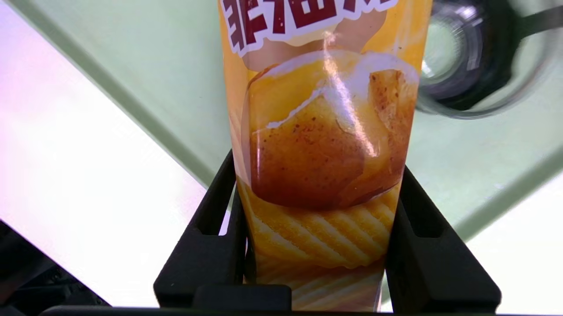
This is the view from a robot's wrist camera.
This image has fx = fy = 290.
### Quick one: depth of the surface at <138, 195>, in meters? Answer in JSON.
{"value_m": 0.214}

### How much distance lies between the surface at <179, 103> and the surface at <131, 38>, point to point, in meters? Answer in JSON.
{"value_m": 0.051}

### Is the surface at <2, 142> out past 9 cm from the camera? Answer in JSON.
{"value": true}

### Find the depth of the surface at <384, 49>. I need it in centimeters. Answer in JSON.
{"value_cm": 6.6}

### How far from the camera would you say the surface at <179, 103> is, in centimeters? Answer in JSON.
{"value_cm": 19.5}

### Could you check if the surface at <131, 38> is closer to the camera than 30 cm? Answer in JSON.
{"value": true}

